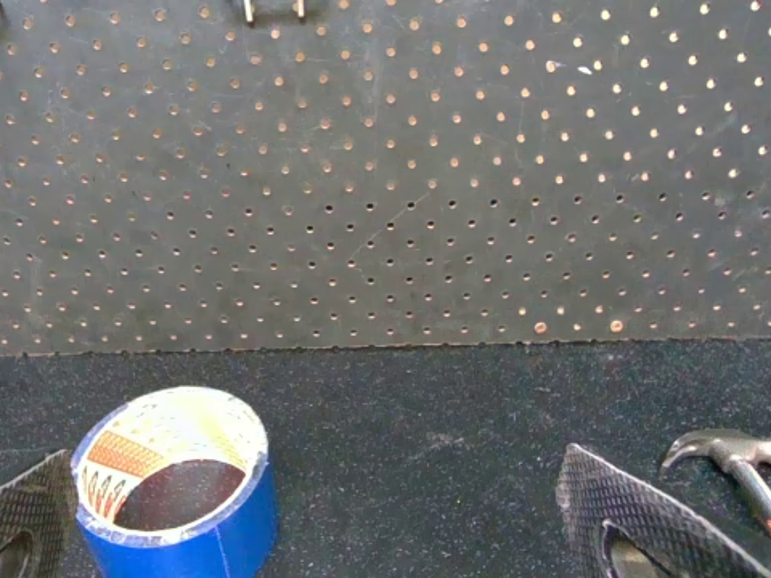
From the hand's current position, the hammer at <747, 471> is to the right.
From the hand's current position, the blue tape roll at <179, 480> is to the left.
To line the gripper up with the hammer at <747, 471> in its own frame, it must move twelve centimetres down.
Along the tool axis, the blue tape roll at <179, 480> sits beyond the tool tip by thirteen centimetres.
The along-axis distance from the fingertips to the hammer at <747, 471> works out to eleven centimetres.
